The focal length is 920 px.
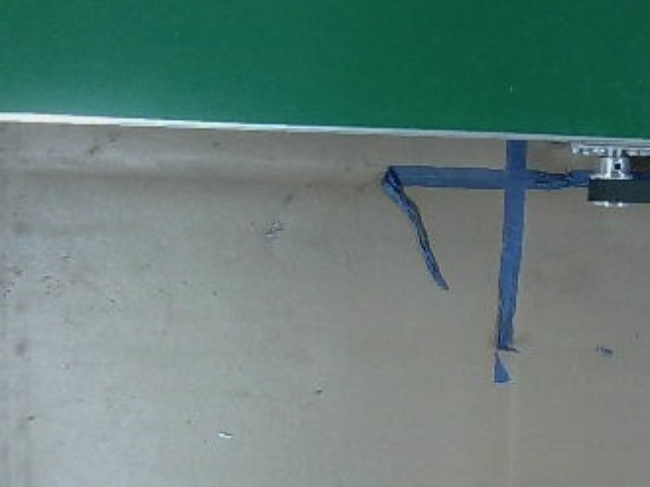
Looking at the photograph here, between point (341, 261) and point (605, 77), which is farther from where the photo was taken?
point (341, 261)

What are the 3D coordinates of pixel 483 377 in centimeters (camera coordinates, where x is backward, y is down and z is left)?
(-45.3, 6.7, -8.0)

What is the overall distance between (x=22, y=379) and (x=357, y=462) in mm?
175

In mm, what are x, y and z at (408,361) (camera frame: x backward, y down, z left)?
(-457, 59, -42)

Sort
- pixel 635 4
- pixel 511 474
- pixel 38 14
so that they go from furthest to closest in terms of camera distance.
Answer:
1. pixel 511 474
2. pixel 38 14
3. pixel 635 4

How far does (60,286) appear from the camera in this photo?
47.3 centimetres

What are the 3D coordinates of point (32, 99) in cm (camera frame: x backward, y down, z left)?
(-39.5, -5.9, 12.0)

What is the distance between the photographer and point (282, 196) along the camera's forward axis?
0.46m

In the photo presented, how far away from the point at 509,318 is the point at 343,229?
0.09m

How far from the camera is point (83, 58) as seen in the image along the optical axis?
1.289 feet

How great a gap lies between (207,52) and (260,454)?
203 millimetres

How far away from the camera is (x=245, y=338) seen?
46.4cm

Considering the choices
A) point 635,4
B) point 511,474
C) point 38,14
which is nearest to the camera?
point 635,4

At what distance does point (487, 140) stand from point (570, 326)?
0.330 feet

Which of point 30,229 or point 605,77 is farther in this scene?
point 30,229

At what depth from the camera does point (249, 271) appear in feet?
1.52

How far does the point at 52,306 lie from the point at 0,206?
2.18 inches

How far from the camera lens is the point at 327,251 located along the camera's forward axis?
0.46m

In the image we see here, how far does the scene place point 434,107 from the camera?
1.242 ft

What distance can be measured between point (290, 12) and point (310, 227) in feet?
0.37

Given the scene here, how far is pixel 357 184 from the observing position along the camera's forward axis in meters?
0.45

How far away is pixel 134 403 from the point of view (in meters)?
0.47

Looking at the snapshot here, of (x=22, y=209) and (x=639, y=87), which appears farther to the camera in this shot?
(x=22, y=209)
